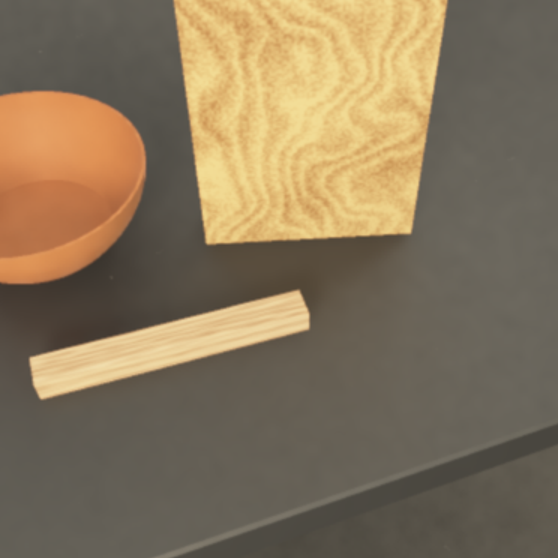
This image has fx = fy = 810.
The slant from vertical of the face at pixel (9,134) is 28 deg.
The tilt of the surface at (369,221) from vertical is 0 deg.
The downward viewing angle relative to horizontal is 49 deg.
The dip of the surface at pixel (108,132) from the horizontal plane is 68 deg.
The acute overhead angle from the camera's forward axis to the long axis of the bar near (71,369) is 74 deg.
